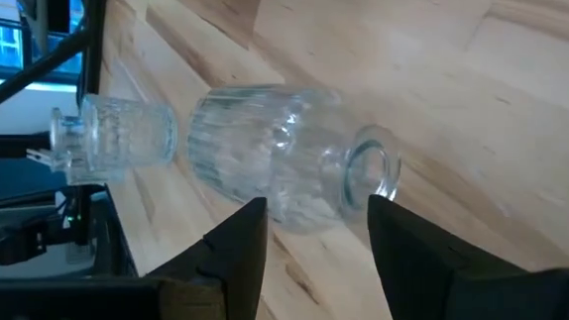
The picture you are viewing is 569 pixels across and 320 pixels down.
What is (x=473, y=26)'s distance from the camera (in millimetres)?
112

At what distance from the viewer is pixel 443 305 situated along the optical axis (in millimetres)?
62

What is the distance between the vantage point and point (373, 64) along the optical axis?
5.69 inches

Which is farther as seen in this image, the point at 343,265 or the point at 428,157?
the point at 343,265

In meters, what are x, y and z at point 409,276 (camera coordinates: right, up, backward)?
(0.029, -0.027, -0.075)

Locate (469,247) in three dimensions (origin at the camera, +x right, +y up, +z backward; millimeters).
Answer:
(40, -19, -69)

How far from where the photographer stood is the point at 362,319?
0.514ft

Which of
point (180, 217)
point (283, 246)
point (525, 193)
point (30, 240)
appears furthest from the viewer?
point (30, 240)

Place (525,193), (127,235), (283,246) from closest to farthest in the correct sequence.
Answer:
(525,193) < (283,246) < (127,235)

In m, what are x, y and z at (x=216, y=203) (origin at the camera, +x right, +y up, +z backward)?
(-0.056, -0.036, -0.265)

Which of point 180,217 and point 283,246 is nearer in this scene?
point 283,246

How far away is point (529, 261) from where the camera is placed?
10.3 cm

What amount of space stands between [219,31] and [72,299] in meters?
0.245

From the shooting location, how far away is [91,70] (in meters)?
0.587

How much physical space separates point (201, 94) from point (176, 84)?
0.188ft

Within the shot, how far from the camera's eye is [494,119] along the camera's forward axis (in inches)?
4.28

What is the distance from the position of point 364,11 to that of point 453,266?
0.405 ft

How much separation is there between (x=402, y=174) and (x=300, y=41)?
0.311 feet

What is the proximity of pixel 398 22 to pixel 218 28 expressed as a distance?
0.160 metres

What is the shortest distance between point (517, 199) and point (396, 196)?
45 mm

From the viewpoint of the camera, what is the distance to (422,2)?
12.5 cm

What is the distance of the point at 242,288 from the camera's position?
7.3cm

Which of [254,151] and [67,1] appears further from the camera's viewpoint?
[67,1]
